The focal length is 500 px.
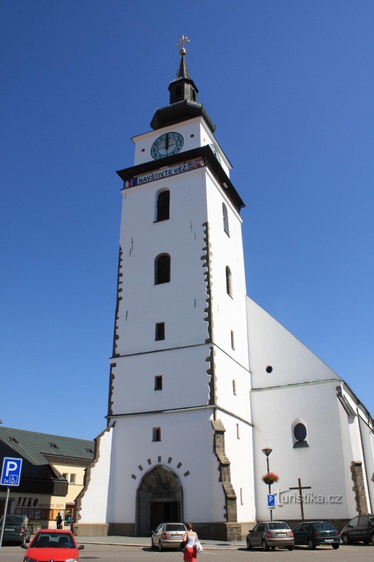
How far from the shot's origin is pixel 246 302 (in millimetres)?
26750

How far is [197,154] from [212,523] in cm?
1745

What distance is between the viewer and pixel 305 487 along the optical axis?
70.2ft

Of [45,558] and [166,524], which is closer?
[45,558]

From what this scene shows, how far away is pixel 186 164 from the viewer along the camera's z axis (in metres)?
26.2

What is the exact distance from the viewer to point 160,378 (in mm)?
21203

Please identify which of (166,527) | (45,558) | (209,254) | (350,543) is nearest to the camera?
(45,558)

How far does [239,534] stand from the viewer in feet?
56.7

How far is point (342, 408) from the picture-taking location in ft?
72.4

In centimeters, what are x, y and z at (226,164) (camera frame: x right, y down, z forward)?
(251, -732, 3125)

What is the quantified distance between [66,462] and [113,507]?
66.7 ft

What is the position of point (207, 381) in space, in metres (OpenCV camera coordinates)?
(0.83, 4.08, 20.12)

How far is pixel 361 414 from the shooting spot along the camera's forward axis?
28781mm

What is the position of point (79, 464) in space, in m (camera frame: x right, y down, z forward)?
(-8.62, 14.61, 39.56)

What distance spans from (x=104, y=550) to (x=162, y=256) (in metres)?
13.5

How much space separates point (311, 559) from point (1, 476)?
298 inches

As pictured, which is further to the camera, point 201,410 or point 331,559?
point 201,410

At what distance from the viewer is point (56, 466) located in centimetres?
3706

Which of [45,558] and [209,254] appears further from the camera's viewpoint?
[209,254]

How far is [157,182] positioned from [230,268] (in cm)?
609

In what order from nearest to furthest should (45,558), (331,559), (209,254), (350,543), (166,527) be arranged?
1. (45,558)
2. (331,559)
3. (166,527)
4. (350,543)
5. (209,254)

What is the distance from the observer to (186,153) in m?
26.2

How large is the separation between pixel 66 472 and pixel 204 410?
22991mm
